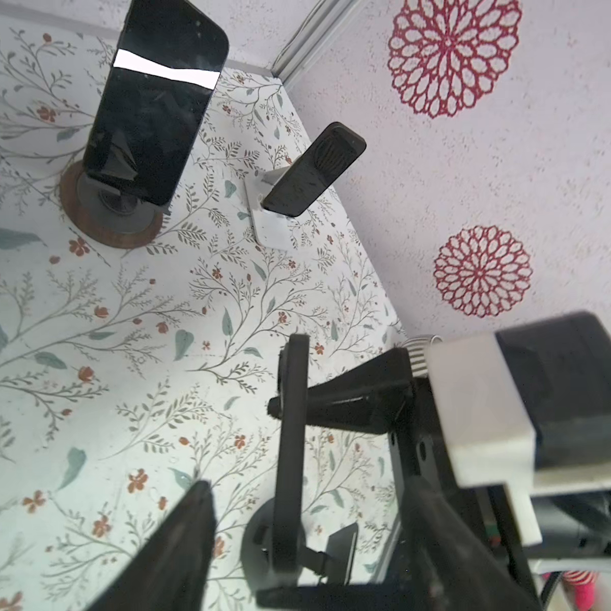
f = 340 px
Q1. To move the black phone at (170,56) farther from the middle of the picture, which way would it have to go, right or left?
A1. left

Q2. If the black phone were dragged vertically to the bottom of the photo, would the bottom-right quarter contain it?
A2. no

